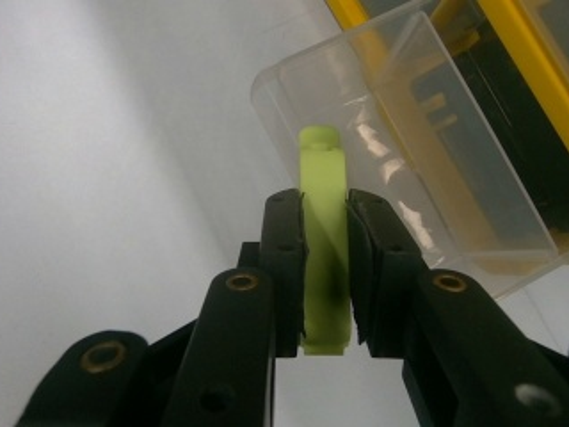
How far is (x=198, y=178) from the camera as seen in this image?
243mm

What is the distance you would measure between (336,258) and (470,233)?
15.0cm

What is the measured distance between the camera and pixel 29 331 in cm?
22.5

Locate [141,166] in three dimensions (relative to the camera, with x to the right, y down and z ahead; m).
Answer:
(-0.089, -0.029, 0.241)

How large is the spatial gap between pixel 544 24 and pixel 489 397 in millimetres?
140

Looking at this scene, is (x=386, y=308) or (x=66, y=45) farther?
(x=66, y=45)

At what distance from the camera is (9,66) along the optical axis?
242 millimetres

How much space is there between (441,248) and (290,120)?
155mm

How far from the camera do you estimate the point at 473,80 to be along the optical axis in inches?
9.24

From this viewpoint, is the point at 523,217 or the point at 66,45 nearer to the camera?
the point at 523,217

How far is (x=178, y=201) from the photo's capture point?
9.46 inches

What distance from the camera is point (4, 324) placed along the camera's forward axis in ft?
0.737

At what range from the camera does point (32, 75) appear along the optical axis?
24.3cm

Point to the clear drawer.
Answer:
[413, 168]

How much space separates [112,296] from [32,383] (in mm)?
64

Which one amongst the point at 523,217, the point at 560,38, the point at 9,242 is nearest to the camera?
the point at 560,38

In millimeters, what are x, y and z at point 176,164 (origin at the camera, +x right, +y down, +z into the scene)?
(-67, -31, 243)

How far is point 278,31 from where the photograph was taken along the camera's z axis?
0.258 m
